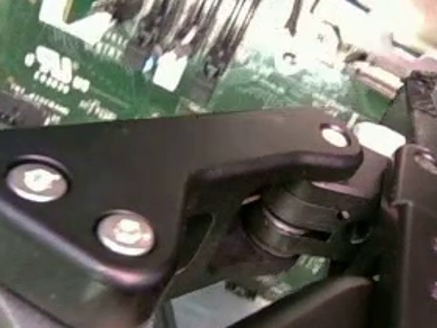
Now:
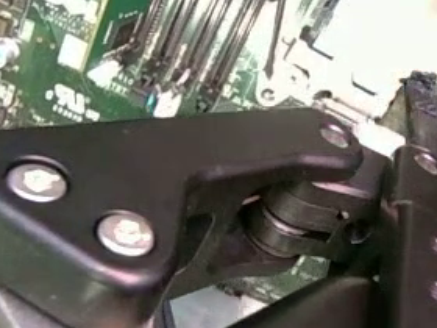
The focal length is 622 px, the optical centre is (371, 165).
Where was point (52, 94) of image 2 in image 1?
[33, 59]
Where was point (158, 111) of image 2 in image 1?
[158, 79]
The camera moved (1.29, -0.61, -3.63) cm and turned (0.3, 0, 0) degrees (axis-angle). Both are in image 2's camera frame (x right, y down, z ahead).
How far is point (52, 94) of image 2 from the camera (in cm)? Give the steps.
Match in image 1: (33, 59)
Lens distortion: too large to triangulate
Depth by eye ≈ 23.2 cm
